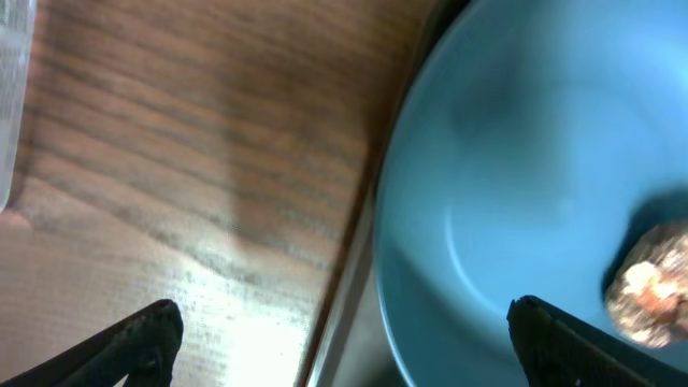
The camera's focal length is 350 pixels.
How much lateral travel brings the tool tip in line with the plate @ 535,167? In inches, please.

3.4 inches to the right

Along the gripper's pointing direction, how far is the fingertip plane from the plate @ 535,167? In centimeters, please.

around 7.4 centimeters

